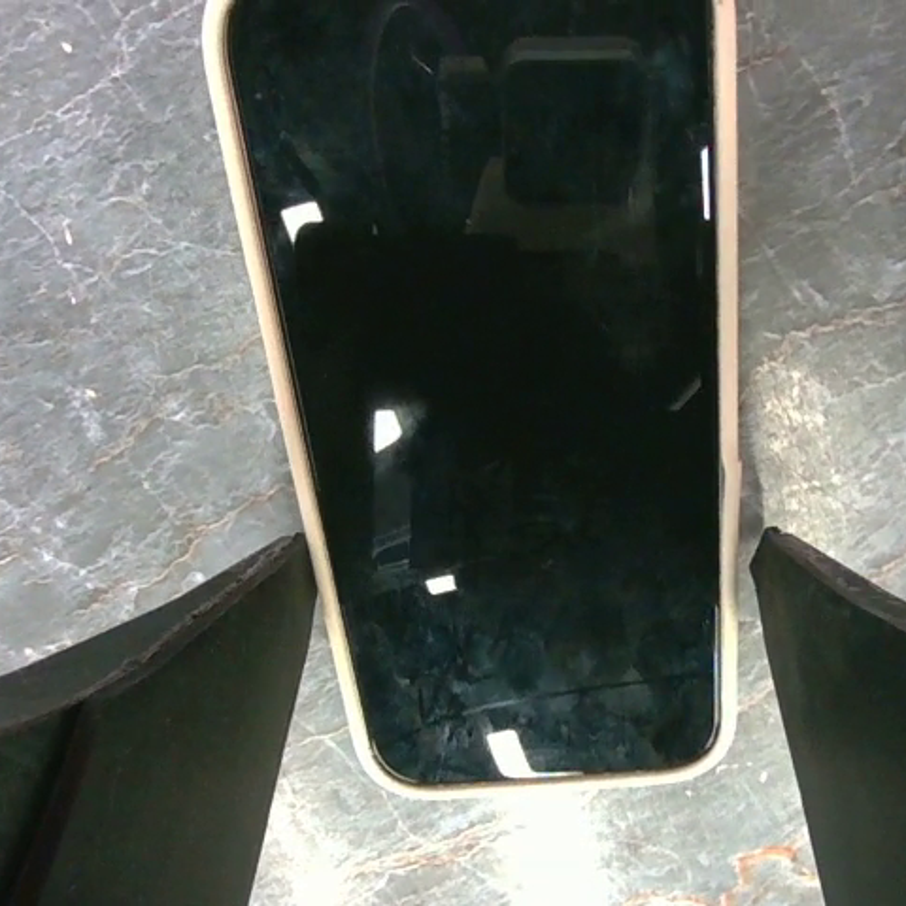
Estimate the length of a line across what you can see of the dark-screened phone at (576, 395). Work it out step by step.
Real size ~ 7.7 cm
Edge pixels: (278, 399), (737, 394)
Size in the image = sqrt((737 - 278)**2 + (399 - 394)**2) = 459 px
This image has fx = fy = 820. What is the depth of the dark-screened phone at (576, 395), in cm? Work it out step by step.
Distance from the camera = focal length * real size / size in the image = 820 * 7.7 / 459 = 13.8 cm
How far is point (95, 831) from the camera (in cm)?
7.5
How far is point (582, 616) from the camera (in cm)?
14.9
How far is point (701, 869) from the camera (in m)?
0.189
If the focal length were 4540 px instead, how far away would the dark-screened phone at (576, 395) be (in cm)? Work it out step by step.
Distance from the camera = focal length * real size / size in the image = 4540 * 7.7 / 459 = 76.2 cm
